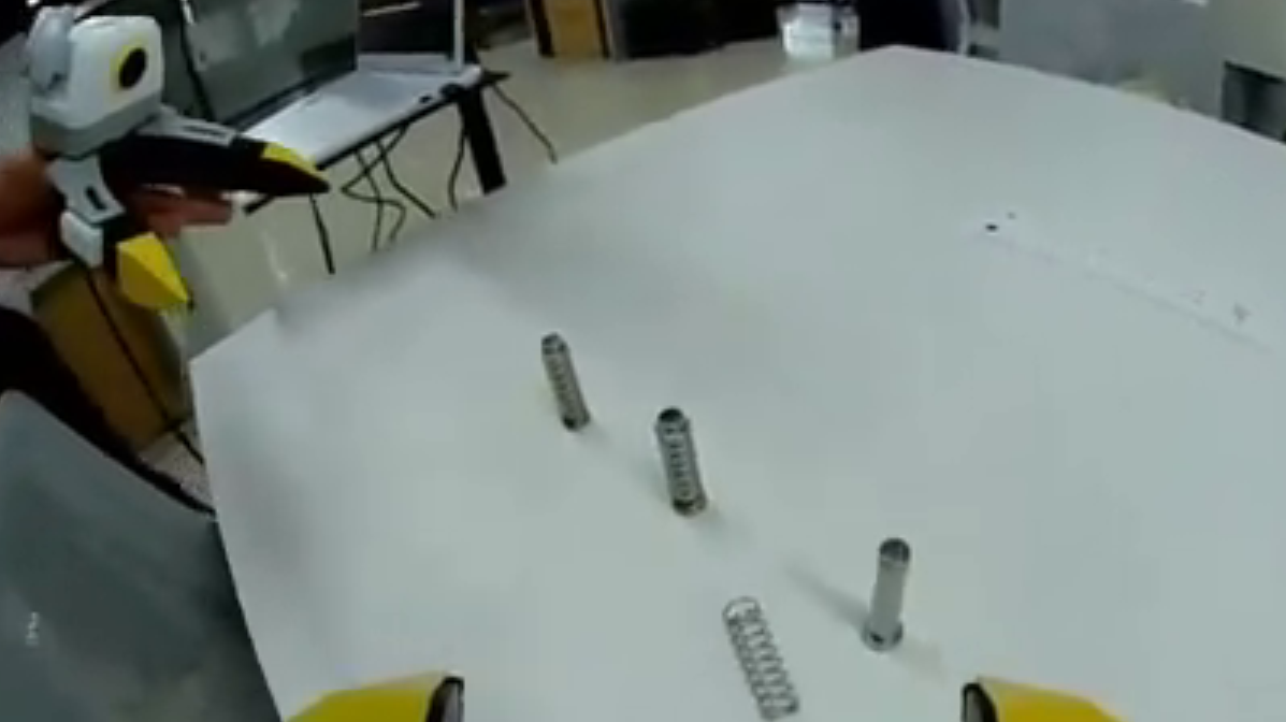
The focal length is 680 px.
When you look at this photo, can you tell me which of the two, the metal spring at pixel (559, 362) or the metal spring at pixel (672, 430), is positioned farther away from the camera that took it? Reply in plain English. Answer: The metal spring at pixel (559, 362), I'd say.
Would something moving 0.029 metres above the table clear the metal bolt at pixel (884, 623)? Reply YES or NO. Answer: NO
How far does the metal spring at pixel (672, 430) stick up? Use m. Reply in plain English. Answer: Its top is 0.057 metres up.
